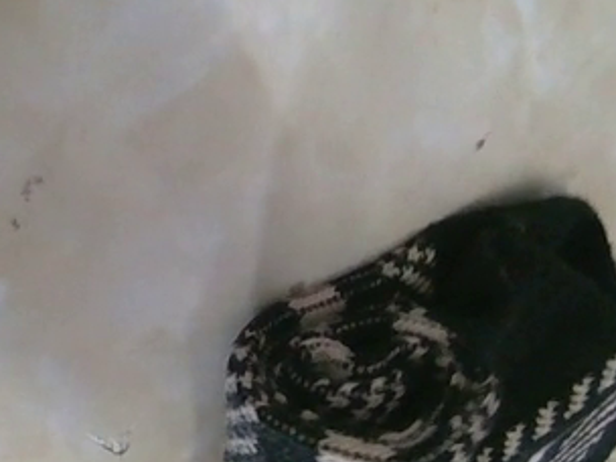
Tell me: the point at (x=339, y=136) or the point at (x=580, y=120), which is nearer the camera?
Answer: point at (x=339, y=136)
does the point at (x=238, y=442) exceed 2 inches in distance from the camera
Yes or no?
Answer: yes
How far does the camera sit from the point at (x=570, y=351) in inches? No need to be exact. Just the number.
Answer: 6
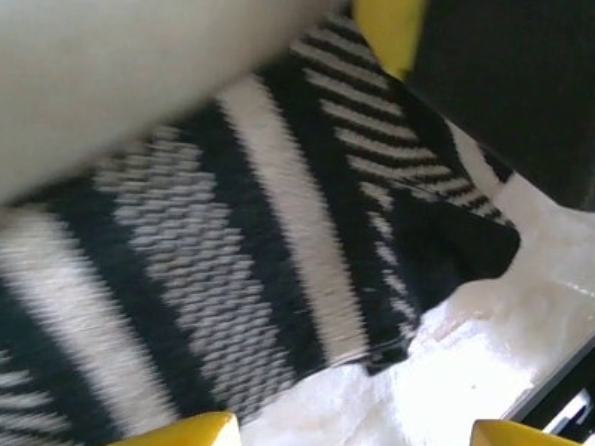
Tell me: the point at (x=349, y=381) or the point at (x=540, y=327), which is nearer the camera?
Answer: point at (x=349, y=381)
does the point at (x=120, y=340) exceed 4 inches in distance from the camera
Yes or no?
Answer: yes
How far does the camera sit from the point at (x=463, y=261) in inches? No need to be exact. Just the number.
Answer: 7
